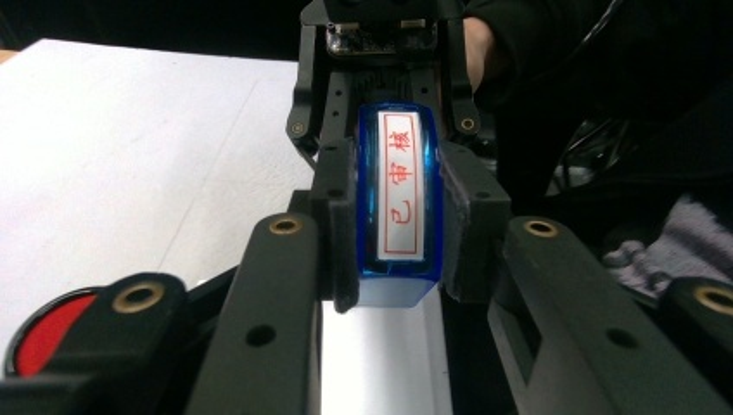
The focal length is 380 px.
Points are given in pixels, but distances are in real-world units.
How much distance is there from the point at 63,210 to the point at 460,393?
1.067ft

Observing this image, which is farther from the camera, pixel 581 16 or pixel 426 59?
pixel 581 16

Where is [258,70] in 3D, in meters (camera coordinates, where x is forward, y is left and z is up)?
(0.480, 0.139, 0.177)

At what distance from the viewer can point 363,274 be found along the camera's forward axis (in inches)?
3.56

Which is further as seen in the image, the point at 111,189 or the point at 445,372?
the point at 111,189

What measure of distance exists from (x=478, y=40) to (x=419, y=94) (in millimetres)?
96

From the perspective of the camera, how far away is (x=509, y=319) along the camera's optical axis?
0.079m

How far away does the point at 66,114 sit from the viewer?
0.386 meters

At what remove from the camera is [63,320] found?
220mm

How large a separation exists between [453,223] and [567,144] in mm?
389

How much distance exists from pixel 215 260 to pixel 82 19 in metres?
1.157

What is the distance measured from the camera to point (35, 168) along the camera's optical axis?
0.327 m

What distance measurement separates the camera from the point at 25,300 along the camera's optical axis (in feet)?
0.790

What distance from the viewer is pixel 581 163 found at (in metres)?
0.821

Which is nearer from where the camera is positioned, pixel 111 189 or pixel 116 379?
pixel 116 379

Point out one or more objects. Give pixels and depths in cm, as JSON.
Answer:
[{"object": "blue stamp", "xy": [395, 194], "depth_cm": 8.8}]

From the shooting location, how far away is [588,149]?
0.800 meters

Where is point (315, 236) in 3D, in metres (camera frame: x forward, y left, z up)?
(0.075, 0.010, -0.006)
